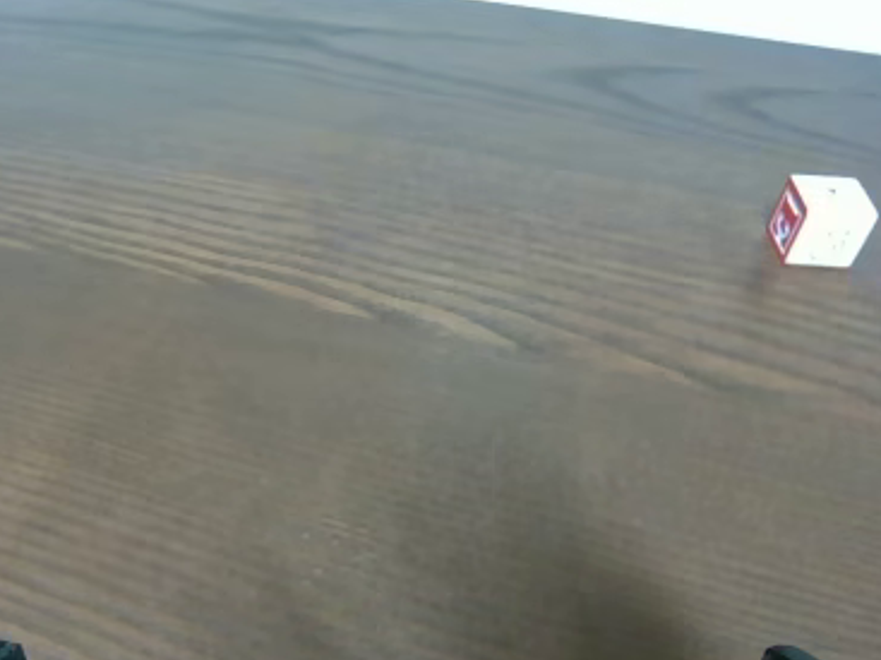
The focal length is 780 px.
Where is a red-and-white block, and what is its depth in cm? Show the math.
Location: (822, 222)
Endpoints: (821, 264), (825, 175)
Apparent size = sqrt((825 - 821)**2 + (264 - 175)**2) = 89 px
True size ~ 3.9 cm
Depth = focal length * true size / apparent size = 780 * 3.9 / 89 = 34.2 cm
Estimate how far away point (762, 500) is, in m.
0.27
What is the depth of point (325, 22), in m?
0.52
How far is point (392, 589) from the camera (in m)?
0.24
